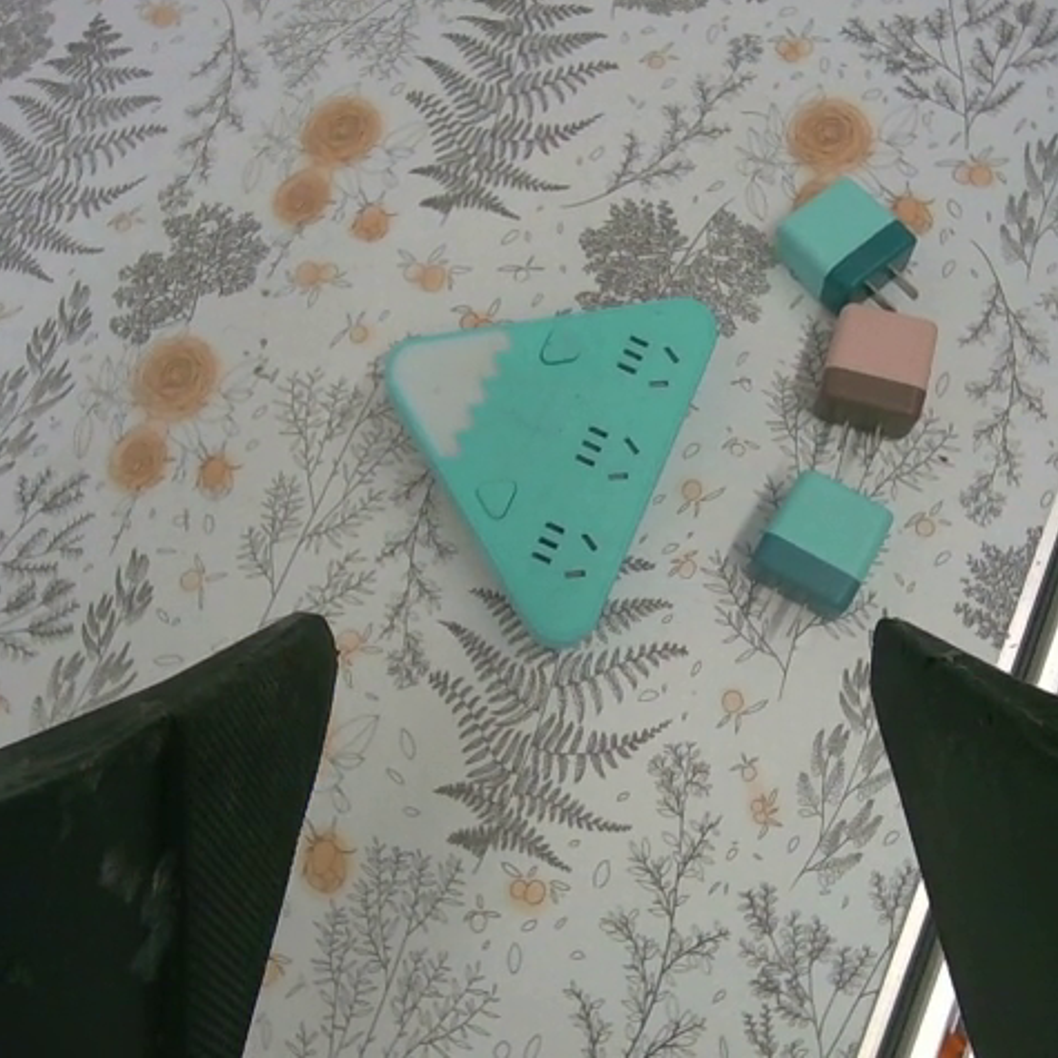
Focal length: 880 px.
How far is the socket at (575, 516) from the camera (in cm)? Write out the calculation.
Physical size ≈ 12.3 cm
Endpoints: (546, 320), (592, 626)
Size in pixels = sqrt((592 - 546)^2 + (626 - 320)^2) = 309 px
Distance from the camera = focal length * physical size / size in pixels = 880 * 12.3 / 309 = 35.0 cm
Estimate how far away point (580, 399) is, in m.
0.345
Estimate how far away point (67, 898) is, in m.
0.077
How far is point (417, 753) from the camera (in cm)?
35.3
